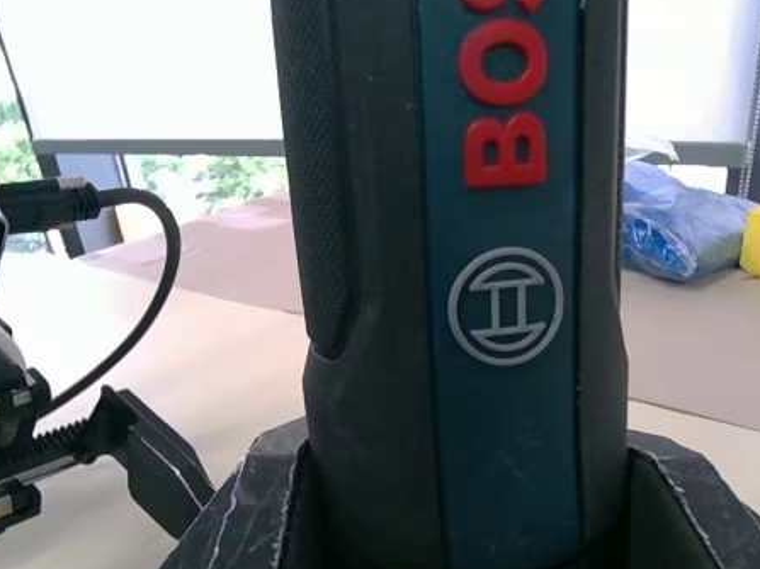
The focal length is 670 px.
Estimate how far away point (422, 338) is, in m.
0.065
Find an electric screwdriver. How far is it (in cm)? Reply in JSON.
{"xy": [453, 89], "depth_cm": 6.0}
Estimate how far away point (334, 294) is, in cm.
6.8
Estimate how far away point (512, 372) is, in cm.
6.6
